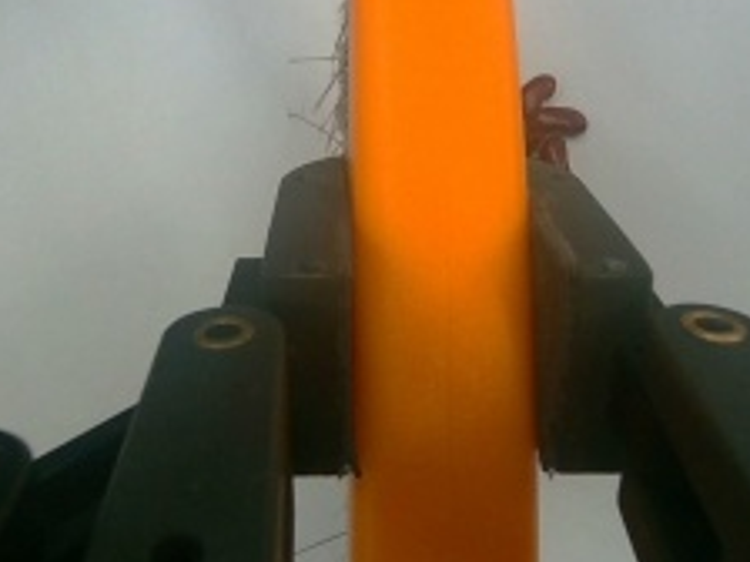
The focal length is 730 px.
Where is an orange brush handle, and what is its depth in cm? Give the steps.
Position in the image: (443, 490)
Endpoints: (356, 227), (527, 227)
Span in the image = 527 - 356 = 171 px
Physical span ≈ 2.0 cm
Depth = focal length * physical span / span in the image = 730 * 2.0 / 171 = 8.5 cm
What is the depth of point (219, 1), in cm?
24.0
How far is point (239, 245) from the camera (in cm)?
21.0
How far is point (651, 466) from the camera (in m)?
0.072
